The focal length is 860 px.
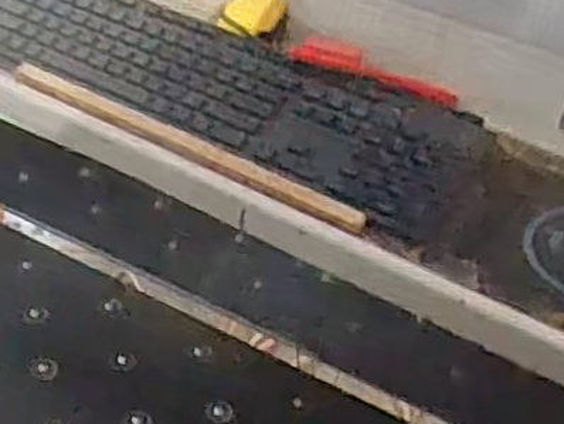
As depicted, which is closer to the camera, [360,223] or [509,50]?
[360,223]

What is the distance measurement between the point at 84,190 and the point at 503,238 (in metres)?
0.463

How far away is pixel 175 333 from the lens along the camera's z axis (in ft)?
2.543

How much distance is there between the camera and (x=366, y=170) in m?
0.656

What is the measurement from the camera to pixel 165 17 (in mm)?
780

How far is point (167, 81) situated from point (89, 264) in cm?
22.6

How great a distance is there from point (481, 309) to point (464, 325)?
0.015 meters

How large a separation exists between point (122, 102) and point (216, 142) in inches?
3.52

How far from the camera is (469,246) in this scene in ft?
2.077

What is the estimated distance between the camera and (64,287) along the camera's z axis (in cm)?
80.6

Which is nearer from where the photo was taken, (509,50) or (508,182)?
(508,182)

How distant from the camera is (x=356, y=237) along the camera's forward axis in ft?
2.050

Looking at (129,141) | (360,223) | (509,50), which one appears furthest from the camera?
(509,50)

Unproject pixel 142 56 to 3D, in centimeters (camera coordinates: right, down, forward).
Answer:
(-11.9, -13.1, 74.0)

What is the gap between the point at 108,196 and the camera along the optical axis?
911mm

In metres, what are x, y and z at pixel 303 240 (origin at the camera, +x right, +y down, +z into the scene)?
(0.015, 0.021, 0.635)

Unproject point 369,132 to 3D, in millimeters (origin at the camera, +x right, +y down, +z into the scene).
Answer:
(63, -58, 681)

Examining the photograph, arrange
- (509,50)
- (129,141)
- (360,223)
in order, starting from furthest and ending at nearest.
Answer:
(509,50) > (129,141) > (360,223)

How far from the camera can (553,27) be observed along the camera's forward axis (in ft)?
2.402

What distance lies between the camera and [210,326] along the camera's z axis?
2.587 ft

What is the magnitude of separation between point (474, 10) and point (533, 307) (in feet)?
0.909

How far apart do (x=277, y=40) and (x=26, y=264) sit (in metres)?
0.320

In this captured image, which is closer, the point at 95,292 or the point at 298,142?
the point at 298,142
